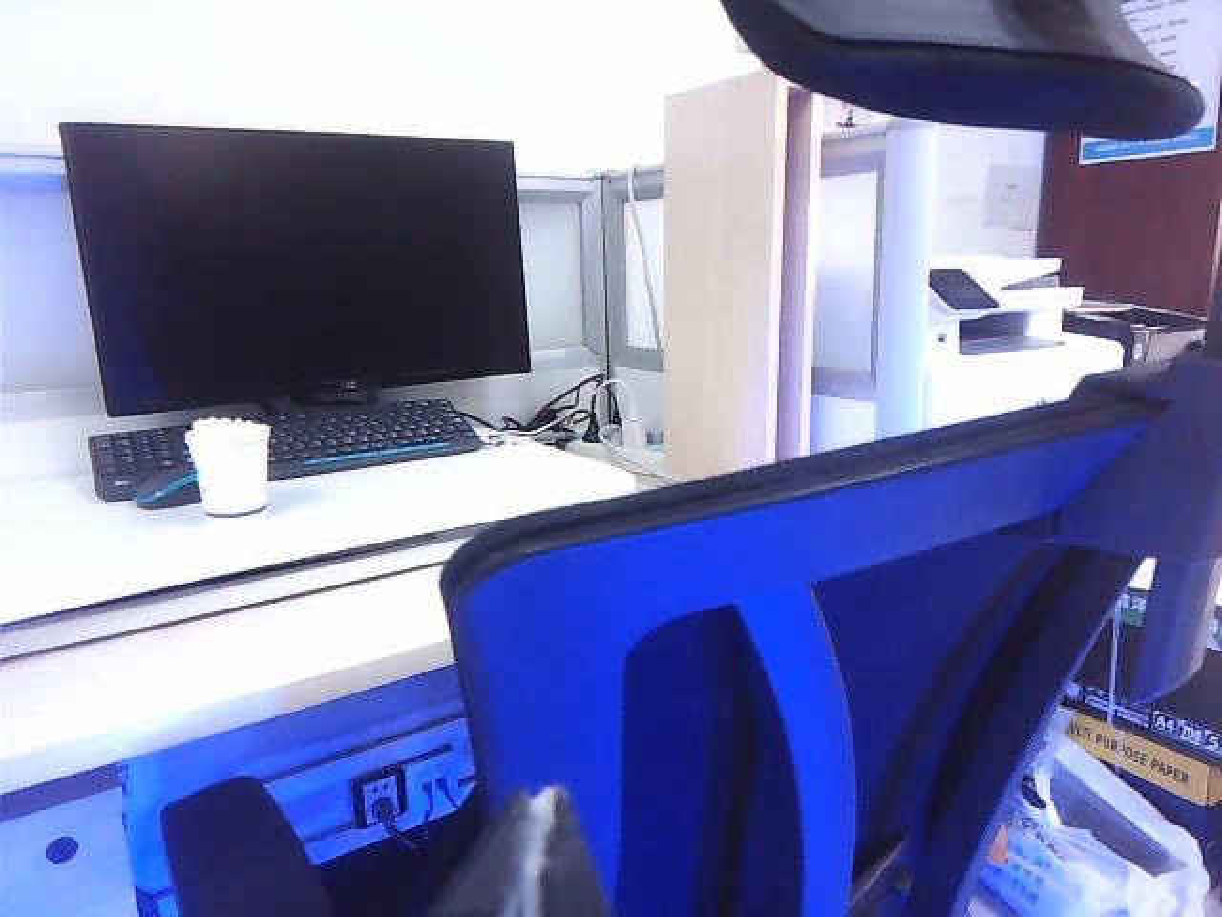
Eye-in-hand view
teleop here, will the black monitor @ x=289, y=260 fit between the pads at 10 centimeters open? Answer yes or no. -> no
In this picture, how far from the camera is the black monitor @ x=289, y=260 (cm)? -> Roughly 115.0 centimeters.
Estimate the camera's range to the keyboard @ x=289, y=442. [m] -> Roughly 1.117 meters from the viewpoint.
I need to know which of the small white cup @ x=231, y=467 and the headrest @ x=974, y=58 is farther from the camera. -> That's the small white cup.
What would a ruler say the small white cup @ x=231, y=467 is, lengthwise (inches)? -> 3.9 inches.
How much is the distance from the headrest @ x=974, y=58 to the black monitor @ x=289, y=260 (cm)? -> It's about 103.3 centimeters.
